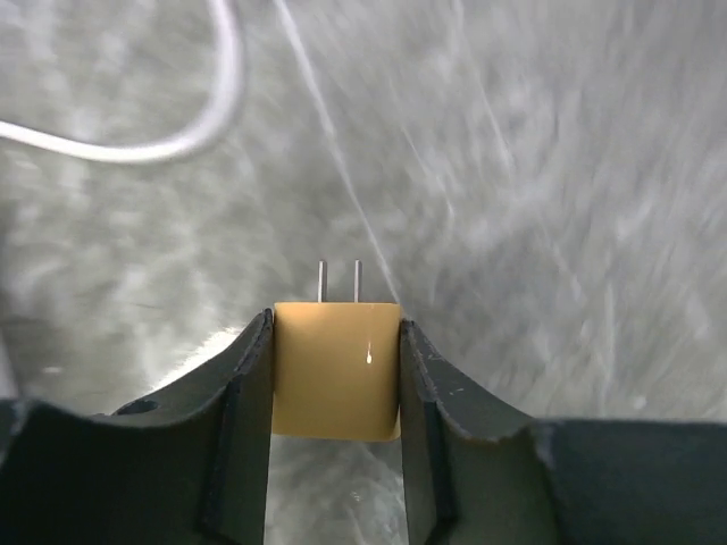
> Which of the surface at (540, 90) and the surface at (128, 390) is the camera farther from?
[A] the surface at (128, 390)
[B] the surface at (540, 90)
B
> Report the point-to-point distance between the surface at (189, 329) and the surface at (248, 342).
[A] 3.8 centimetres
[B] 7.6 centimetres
B
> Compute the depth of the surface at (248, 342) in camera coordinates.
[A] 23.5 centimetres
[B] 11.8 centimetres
B
